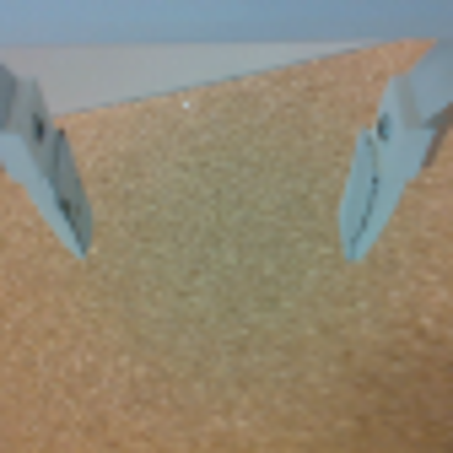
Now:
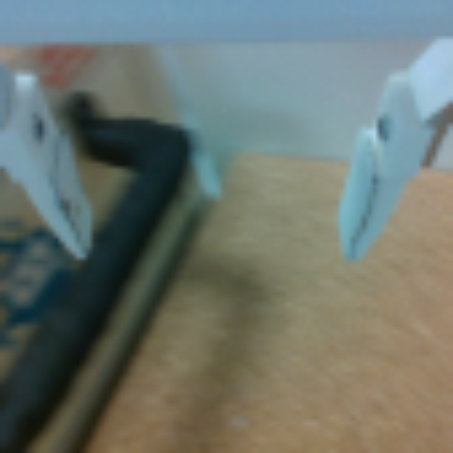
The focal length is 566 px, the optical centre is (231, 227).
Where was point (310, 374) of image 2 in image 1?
[0, 324]
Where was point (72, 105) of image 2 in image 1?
out of view
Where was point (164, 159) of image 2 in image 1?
out of view
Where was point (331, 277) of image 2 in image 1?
[23, 231]
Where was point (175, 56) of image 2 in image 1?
out of view
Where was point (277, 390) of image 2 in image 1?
out of view
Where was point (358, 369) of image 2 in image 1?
[42, 305]
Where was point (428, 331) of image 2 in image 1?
[101, 252]
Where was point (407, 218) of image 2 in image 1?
[89, 157]
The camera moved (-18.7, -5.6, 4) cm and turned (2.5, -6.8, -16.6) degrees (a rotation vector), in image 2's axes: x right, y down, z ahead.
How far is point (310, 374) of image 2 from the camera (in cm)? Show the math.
Same point in image 1: (0, 324)
Lens distortion: small
Corrected for the turn = (0, 324) rotated by (-2.5, 6.8, 16.6) degrees = (53, 286)
Shift in x = 53 − 310 = -257 px
Pixels from centre = 53 − 231 = -178 px
Depth = (focal length × move right − pixels from centre × move ahead) ÷ shift = (566 × (-18.7) − (-178) × 4) ÷ (-257) = (-10584.2 − (-712)) ÷ (-257) = -9872.2 ÷ (-257) = 38.4 cm
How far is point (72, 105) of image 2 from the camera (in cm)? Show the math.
Same point in image 1: out of view, so can't triangulate
Estimated depth ≈ 35.5 cm
